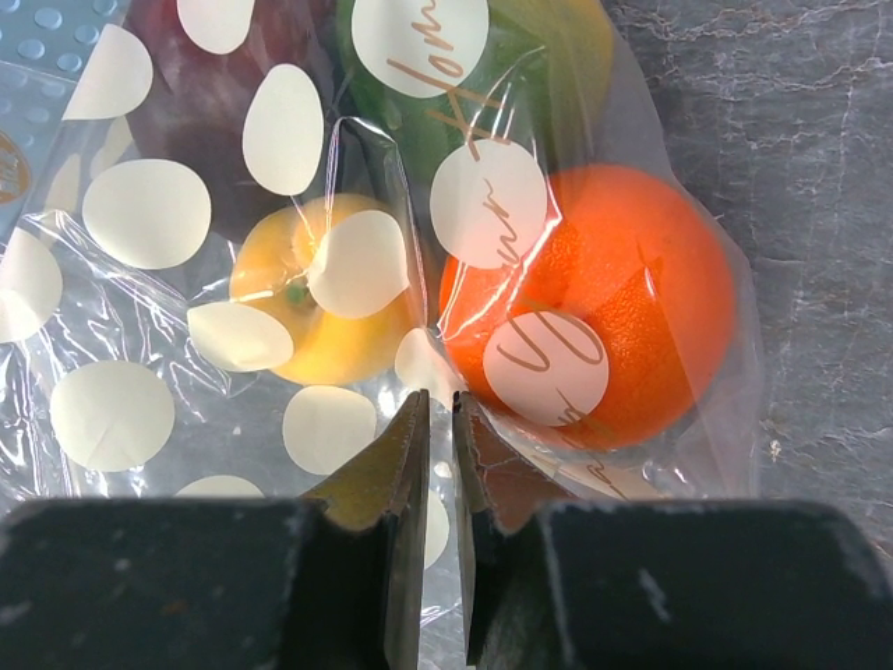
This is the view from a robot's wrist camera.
> Does the orange fake fruit near (611,317) surpass 39 millimetres in width?
yes
> Which object lies further away from the lens, the green fruit near (535,91) or the yellow-orange fake fruit near (339,349)? Reply in plain English.
It's the yellow-orange fake fruit.
> Next, the distance between the green fruit near (535,91) and the orange fake fruit near (611,317). Reply in plain English.
That's roughly 53 millimetres.
> How far away does the orange fake fruit near (611,317) sit from the point where this was shot? Reply in plain English.
It's about 122 millimetres away.
